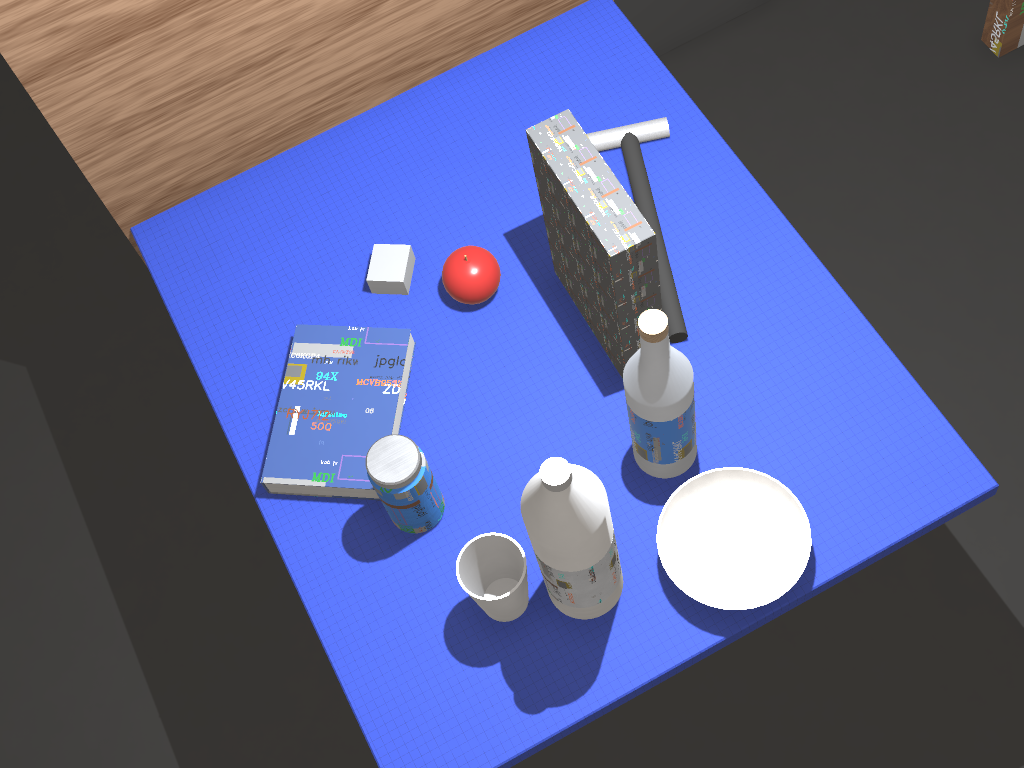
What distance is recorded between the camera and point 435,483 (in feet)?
5.19

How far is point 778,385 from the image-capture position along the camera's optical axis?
1651mm

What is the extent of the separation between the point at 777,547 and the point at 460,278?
51.3 cm

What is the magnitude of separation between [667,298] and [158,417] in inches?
46.59

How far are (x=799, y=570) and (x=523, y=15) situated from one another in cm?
91.1

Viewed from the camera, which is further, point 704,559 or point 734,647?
point 734,647

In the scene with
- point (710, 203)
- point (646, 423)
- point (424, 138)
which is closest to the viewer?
point (646, 423)

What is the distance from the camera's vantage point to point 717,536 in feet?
5.14

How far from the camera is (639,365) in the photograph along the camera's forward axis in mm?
1432

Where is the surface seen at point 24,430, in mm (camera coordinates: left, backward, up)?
(909, -2538, -87)

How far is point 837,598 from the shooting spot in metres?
2.17

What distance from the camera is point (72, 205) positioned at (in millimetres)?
2779

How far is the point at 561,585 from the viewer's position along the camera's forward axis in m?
1.46

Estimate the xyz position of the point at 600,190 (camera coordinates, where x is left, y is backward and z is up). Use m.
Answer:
(-0.095, -1.462, 0.208)

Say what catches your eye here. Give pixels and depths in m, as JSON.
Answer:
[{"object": "book", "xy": [337, 409], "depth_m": 1.683}, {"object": "hammer", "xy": [647, 205], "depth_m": 1.771}]

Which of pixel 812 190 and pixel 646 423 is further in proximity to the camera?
pixel 812 190

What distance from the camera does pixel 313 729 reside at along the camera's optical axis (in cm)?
219.2

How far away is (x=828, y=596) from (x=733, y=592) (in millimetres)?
706
